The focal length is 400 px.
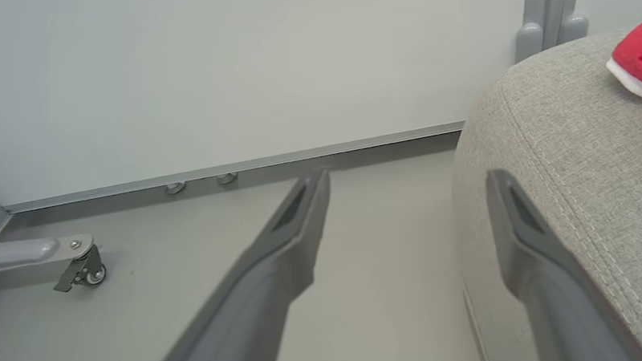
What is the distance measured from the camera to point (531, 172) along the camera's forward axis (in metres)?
0.228

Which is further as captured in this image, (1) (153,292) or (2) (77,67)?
(1) (153,292)

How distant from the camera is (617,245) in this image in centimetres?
16.9

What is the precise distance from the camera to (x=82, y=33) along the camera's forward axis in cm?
55.5

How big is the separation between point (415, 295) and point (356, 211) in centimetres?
18.1

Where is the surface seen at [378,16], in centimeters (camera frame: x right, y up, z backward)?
(7.7, 22.4, -51.9)

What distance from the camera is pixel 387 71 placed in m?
0.577

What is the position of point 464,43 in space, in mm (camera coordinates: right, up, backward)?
(208, 200, -538)

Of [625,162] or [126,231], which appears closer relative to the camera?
[625,162]

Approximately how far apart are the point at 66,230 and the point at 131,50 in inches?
16.90

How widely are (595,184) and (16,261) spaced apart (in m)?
0.787

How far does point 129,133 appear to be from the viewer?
0.670 meters

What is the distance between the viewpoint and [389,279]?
21.99 inches

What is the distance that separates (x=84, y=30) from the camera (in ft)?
1.810

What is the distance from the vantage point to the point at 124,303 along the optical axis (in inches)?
26.24

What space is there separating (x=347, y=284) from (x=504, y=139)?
1.216 feet

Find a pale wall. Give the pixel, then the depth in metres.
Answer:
(200, 5), 0.521 metres

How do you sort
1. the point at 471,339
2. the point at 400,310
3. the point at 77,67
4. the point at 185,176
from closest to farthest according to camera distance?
the point at 471,339 → the point at 400,310 → the point at 77,67 → the point at 185,176
